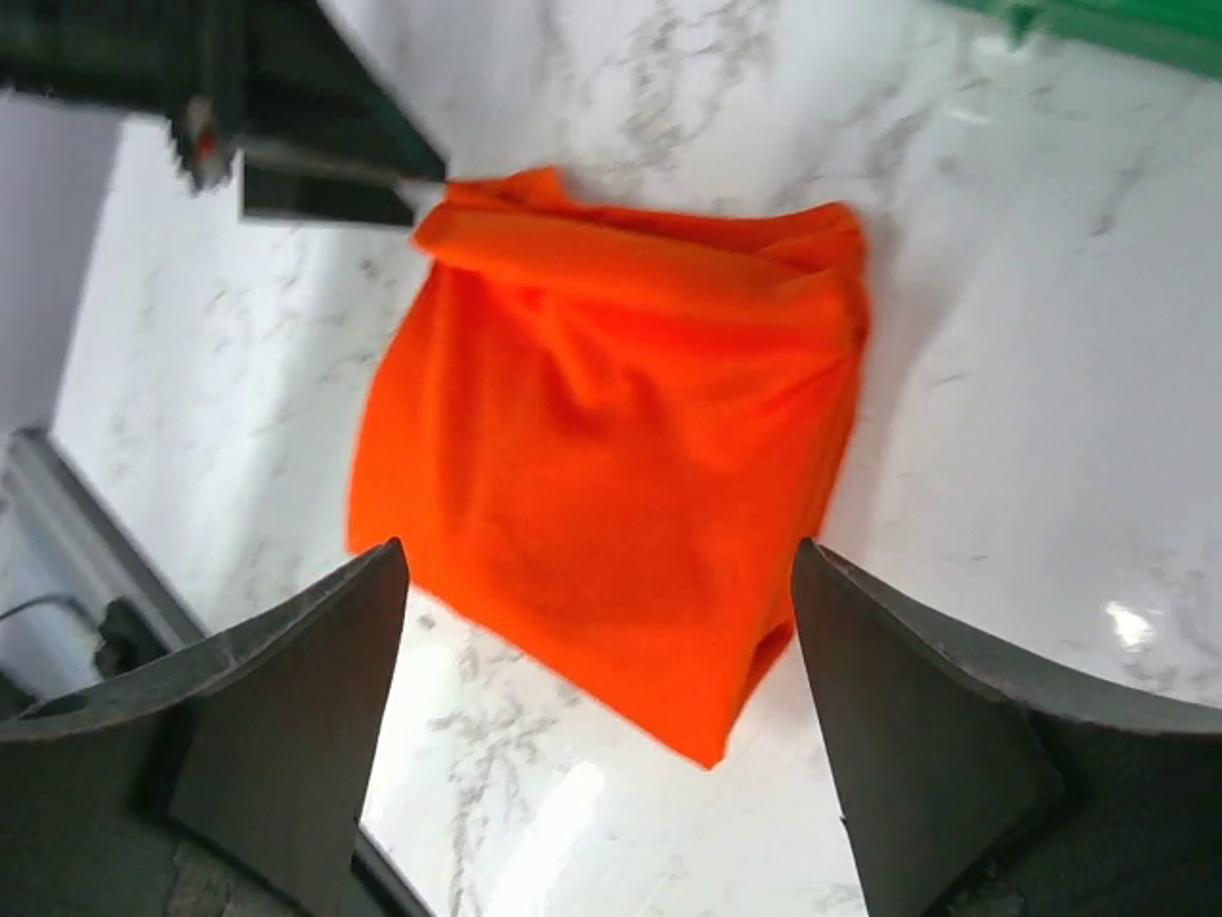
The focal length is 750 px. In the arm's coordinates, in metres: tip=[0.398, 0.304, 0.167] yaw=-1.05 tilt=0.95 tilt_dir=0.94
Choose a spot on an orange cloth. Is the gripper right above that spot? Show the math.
Orange cloth: at (608, 415)
Where the gripper would land: (787, 509)
Error right in the picture ≈ -0.072 m
Error up in the picture ≈ 0.035 m
Picture right, in the arm's axes = (cos(yaw), sin(yaw)) = (cos(-1.05), sin(-1.05)) = (0.498, -0.867)
Picture up, in the arm's axes = (-sin(yaw), cos(yaw)) = (0.867, 0.498)
Move = error right × picture right + error up × picture up = -0.072 × (0.498, -0.867) + 0.035 × (0.867, 0.498) = (-0.006, 0.080) m
New position = tip + move = (0.398, 0.304) + (-0.006, 0.080) = (0.392, 0.384) m
Distance to move = √((-0.006)² + 0.080²) = 0.080 m
Lined up (within 0.02 m)? 0.080 ≥ 0.02, so no
